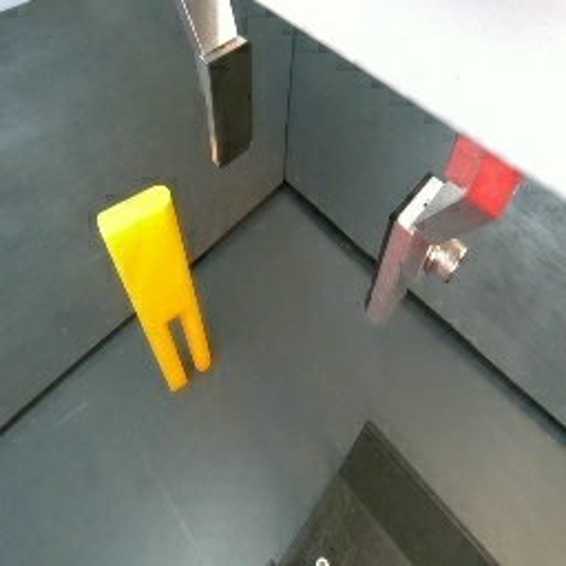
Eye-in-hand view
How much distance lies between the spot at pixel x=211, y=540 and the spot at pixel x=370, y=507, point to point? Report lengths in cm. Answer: 11.7 cm
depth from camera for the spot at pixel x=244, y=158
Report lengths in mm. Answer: 381 mm
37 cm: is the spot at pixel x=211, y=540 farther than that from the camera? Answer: Nope
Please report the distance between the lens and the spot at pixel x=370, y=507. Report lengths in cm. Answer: 24.9 cm
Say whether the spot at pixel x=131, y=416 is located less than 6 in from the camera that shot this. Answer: Nope
